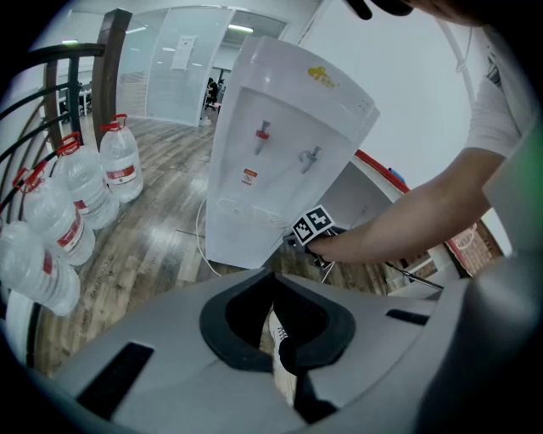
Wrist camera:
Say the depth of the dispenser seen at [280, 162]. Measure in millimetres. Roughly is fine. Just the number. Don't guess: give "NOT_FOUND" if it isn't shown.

293

